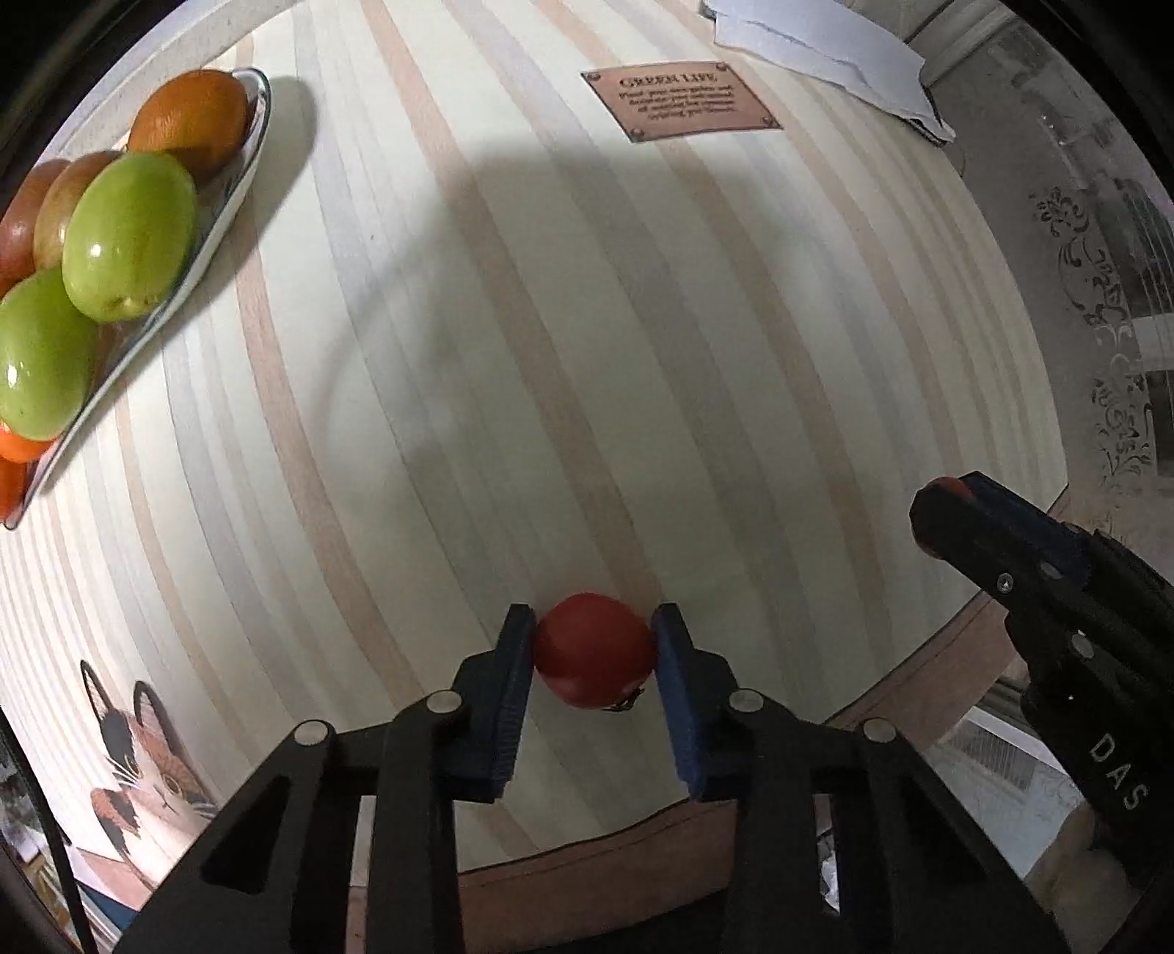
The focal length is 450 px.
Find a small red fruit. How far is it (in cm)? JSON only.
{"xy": [593, 647], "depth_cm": 11.2}
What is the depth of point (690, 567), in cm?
13.7
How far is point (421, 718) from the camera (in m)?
0.071
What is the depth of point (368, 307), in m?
0.120
